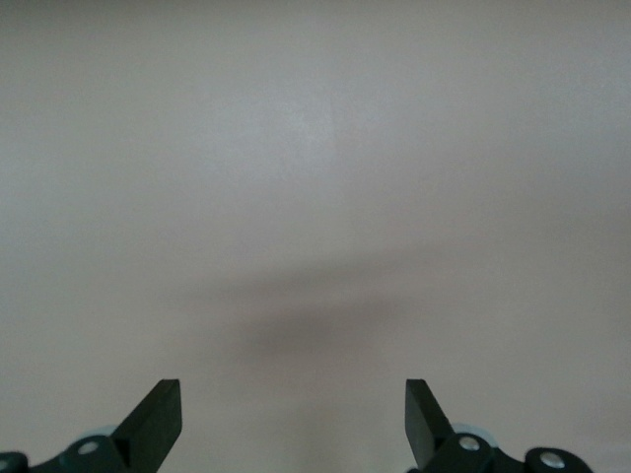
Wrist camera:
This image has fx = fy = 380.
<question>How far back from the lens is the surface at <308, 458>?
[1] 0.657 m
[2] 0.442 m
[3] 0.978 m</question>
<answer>[1]</answer>
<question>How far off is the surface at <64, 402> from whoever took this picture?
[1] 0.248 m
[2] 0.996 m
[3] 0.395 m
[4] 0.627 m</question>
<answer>[4]</answer>
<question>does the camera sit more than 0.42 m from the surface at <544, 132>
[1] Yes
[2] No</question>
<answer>[1]</answer>
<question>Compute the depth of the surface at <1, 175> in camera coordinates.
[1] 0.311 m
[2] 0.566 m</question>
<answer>[2]</answer>
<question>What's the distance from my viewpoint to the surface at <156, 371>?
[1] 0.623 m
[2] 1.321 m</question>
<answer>[1]</answer>
